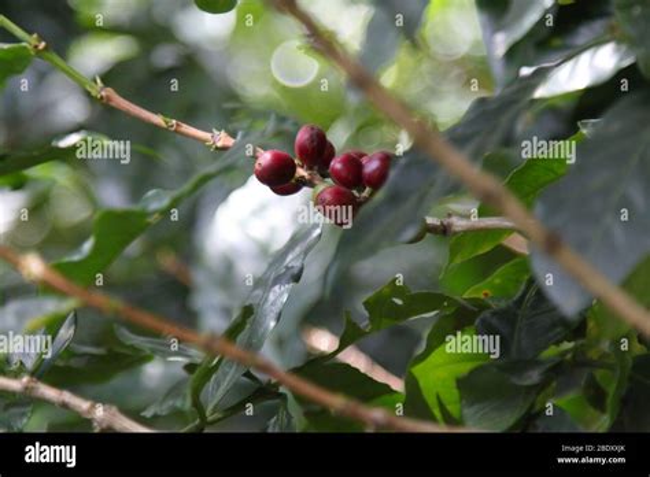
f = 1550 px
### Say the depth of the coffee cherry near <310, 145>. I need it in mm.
Roughly 586 millimetres from the viewpoint.

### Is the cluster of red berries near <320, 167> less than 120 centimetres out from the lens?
yes

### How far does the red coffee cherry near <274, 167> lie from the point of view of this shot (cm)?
About 57.3 centimetres from the camera.

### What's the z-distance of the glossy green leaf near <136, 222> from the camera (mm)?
550 millimetres.

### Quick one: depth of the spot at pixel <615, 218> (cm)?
46.2 centimetres.

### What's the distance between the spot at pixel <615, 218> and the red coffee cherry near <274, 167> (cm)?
Straight line: 15.4 centimetres.

